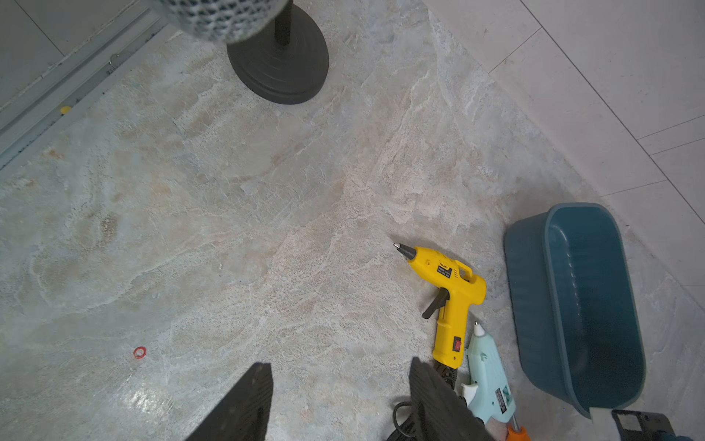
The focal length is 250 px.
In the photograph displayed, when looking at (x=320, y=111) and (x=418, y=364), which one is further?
(x=320, y=111)

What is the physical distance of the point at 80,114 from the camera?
217 mm

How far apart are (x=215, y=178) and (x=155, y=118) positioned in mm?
74

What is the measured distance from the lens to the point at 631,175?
431mm

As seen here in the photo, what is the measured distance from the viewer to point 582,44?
0.332m

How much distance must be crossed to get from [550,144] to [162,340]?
1.971 feet

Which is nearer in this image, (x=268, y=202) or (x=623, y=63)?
(x=268, y=202)

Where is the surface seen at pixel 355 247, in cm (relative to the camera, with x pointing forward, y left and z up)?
(28.2, -1.5, -1.8)

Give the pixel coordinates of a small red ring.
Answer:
(140, 352)

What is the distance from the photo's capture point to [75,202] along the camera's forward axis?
0.206m

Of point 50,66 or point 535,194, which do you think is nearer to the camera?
point 50,66

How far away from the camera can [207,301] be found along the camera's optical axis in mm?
227

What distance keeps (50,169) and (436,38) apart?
47.0cm

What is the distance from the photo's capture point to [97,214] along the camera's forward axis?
0.687 feet

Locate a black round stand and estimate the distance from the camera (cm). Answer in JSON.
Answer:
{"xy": [278, 65], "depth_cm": 26.2}

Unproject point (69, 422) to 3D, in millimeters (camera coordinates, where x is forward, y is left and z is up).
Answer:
(186, 207, -136)

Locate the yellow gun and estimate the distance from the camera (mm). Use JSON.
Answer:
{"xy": [449, 290], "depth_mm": 297}

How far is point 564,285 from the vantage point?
39.3 cm

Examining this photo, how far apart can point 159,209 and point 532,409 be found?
0.505 metres

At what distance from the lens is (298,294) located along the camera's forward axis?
254mm
